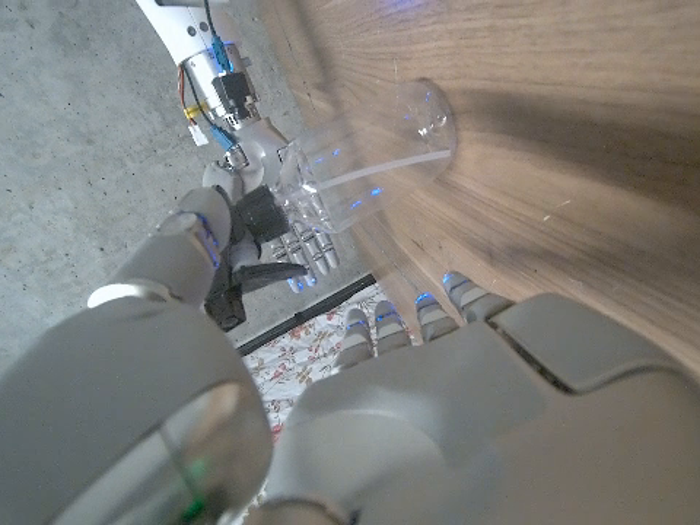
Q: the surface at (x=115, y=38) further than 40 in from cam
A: no
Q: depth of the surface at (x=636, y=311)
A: 13.1 cm
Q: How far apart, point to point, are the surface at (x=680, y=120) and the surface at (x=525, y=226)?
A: 9.5 cm
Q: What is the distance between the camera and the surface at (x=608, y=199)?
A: 12.2 cm
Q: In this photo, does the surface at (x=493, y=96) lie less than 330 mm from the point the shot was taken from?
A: yes
